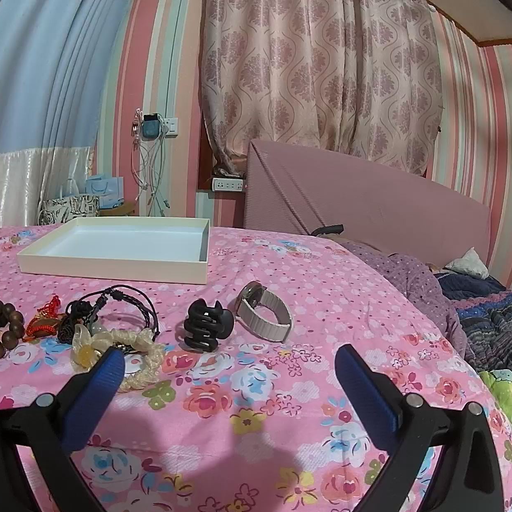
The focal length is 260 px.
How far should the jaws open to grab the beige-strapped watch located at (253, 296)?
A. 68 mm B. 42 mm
A
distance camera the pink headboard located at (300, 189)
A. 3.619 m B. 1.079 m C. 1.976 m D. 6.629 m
B
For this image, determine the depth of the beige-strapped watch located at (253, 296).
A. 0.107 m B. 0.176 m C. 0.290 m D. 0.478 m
C
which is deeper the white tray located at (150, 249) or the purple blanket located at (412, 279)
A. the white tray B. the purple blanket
B
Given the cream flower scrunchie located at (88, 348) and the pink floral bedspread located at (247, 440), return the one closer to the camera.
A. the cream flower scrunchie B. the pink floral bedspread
B
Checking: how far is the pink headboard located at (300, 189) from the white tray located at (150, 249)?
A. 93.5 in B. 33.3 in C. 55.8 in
B
